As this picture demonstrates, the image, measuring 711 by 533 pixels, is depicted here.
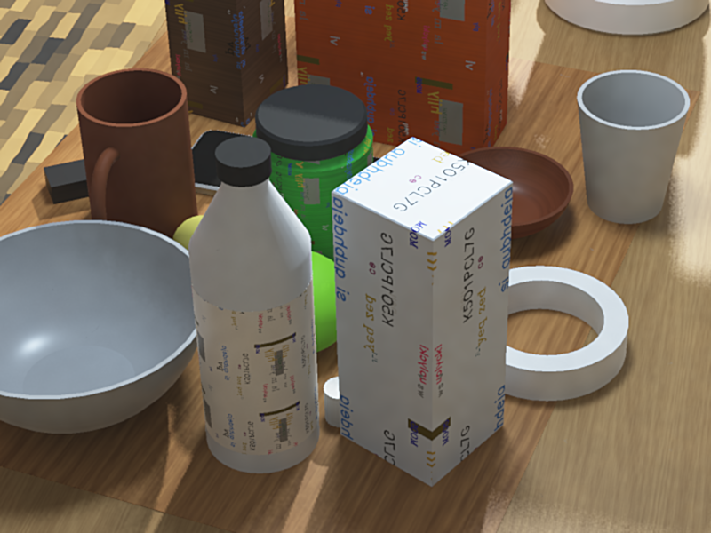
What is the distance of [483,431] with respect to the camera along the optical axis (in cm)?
107.5

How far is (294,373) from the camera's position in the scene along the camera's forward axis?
40.48 inches

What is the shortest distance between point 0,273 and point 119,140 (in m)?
0.115

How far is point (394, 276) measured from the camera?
97.9 centimetres

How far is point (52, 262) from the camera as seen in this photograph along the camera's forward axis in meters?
1.163

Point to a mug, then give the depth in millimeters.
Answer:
[138, 155], 1173 millimeters

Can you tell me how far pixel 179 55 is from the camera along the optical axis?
1.352 meters

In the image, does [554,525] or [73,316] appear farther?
[73,316]

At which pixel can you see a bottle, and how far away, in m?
(254, 317), 0.992 m

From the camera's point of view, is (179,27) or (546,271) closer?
(546,271)

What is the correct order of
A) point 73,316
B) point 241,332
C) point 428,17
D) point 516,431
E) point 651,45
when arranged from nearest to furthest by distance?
point 241,332
point 516,431
point 73,316
point 428,17
point 651,45

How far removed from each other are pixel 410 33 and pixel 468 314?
33.3 cm

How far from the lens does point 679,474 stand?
105.7 centimetres

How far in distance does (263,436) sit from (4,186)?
4.900 feet

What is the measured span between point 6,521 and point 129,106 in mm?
326

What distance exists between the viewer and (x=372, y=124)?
1335 millimetres

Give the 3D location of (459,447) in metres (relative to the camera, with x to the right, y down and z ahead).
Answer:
(0.061, 0.107, 1.058)

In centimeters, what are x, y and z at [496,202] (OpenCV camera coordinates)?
(7.7, -3.5, 97.8)

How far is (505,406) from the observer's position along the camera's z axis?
1107 mm
